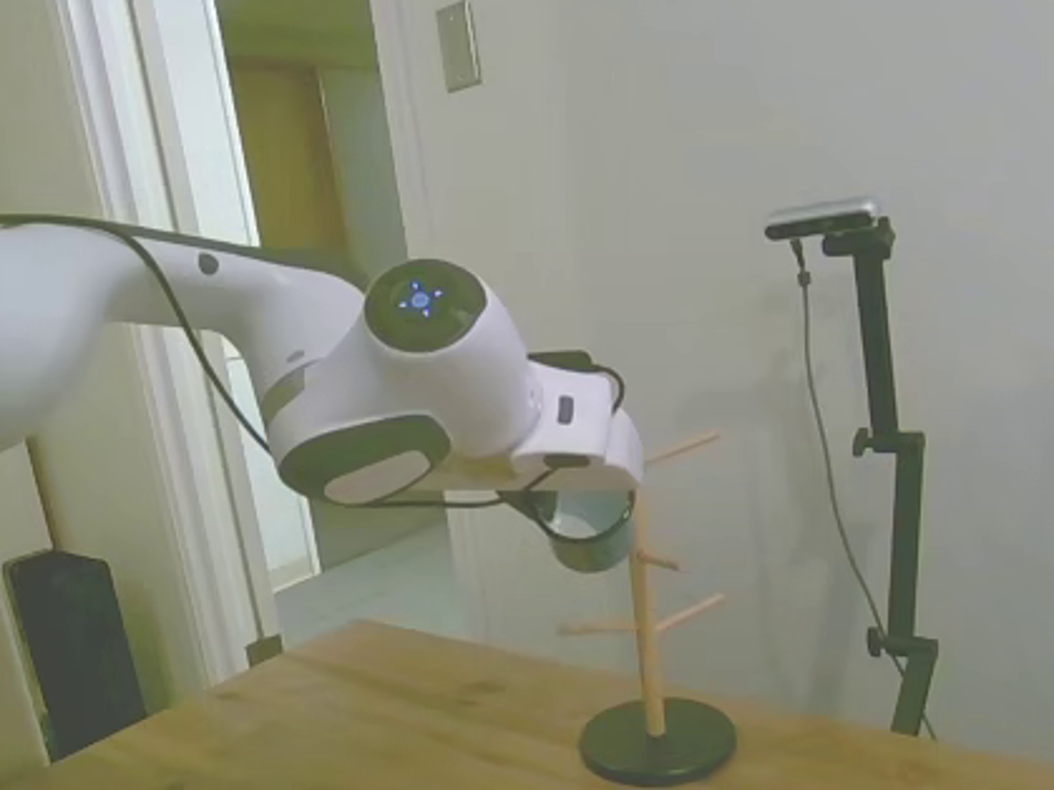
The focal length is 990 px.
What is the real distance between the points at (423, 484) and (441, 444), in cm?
17.6
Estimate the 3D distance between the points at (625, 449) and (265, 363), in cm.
25.8
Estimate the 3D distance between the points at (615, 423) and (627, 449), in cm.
2.1
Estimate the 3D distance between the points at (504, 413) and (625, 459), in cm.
11.9
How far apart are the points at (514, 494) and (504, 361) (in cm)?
23.2
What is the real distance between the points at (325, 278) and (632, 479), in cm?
26.3
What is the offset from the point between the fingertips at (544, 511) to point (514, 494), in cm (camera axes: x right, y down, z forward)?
-2.7, -1.5, -6.4
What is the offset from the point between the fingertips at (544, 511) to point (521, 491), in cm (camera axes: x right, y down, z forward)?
-2.1, -1.7, -7.2
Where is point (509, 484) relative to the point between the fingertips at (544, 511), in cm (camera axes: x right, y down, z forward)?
-3.2, -2.2, -10.3
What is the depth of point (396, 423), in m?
0.597
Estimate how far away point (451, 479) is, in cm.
78.2
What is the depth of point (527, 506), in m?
0.841
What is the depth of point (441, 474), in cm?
77.4
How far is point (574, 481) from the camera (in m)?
0.759
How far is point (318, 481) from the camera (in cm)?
60.8
